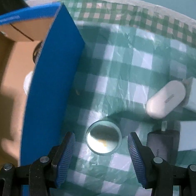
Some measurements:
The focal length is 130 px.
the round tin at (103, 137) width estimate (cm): 4.3
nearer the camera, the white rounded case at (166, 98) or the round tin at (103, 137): round tin
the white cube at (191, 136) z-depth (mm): 163
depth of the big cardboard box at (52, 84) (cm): 15.2
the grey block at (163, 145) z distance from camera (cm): 15.0
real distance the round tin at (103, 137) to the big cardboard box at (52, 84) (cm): 9.0
